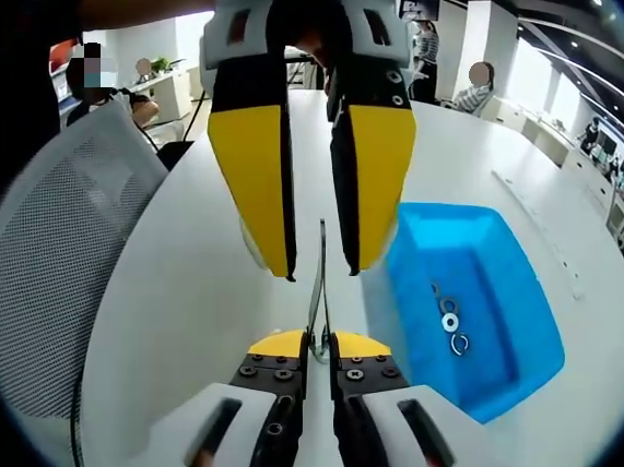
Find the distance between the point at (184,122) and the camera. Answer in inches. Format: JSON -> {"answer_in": 99}
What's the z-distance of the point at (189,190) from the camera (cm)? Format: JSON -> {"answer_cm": 27}
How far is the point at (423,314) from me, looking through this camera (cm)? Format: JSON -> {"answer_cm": 12}
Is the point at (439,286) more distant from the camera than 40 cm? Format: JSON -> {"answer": false}
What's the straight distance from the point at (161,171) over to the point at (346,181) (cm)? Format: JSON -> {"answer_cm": 34}
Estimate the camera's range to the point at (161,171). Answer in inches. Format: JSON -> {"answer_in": 11}
